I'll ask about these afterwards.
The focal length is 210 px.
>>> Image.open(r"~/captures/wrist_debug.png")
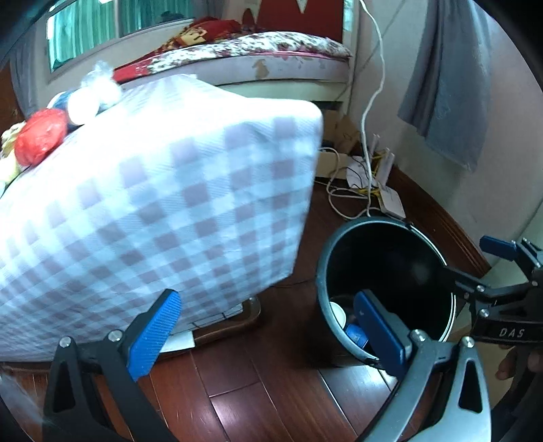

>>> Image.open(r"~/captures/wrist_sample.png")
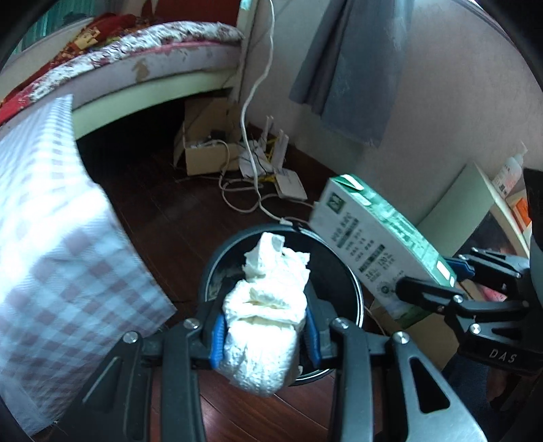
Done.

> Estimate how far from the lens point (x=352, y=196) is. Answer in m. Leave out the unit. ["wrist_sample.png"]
0.139
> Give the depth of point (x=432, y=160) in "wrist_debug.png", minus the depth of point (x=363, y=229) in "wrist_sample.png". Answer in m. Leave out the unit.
0.417
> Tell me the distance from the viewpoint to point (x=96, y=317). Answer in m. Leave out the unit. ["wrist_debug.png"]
0.144
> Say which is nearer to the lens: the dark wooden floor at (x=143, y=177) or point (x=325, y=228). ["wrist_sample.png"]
point (x=325, y=228)
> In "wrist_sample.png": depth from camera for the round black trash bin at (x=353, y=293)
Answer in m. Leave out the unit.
0.292
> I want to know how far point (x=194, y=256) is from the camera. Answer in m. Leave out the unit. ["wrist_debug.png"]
0.155
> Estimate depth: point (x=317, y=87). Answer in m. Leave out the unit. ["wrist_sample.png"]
0.473
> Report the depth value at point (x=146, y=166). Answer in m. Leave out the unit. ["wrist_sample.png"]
0.725
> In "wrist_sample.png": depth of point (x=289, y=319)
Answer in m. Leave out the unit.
0.084
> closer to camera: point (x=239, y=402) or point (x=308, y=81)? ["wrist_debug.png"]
point (x=239, y=402)
